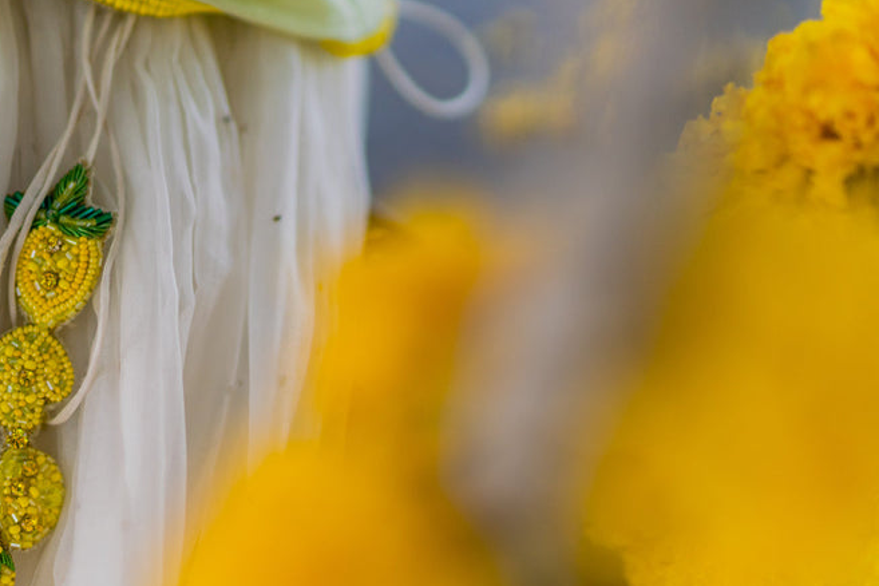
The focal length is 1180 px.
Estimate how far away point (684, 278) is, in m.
0.266
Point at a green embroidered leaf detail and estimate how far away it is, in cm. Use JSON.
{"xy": [67, 205], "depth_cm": 32.9}
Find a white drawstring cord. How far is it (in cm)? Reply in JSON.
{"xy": [111, 242], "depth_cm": 33.7}
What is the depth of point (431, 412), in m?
0.311
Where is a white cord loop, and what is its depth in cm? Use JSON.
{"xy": [40, 189], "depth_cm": 33.6}
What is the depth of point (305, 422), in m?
0.349
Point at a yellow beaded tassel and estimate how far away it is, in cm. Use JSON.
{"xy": [20, 412], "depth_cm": 31.9}
